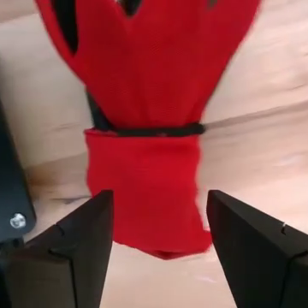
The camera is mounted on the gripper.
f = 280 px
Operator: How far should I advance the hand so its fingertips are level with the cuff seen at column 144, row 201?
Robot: Something like 4.4 cm.
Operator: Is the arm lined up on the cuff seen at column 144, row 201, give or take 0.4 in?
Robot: No.
